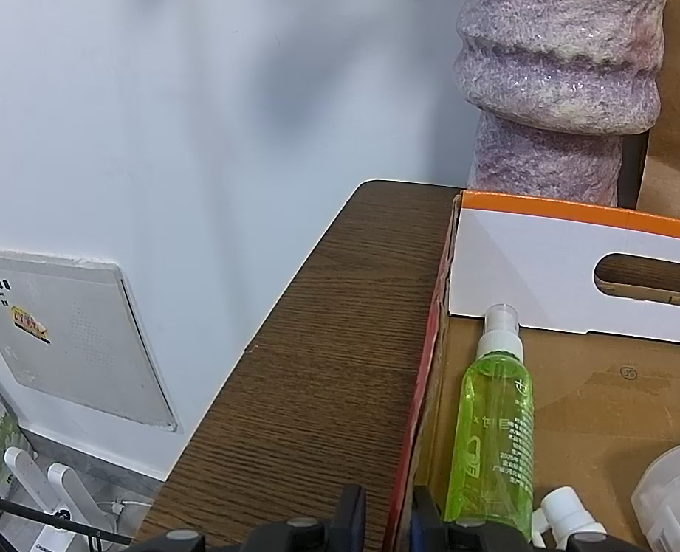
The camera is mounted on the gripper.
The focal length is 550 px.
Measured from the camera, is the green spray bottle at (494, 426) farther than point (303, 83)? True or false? False.
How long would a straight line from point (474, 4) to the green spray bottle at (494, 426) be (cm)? About 24.3 cm.
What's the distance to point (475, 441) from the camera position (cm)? About 19.9 cm.
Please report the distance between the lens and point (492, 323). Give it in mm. About 262 mm.
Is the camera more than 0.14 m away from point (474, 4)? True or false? True.
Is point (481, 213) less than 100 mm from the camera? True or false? False.
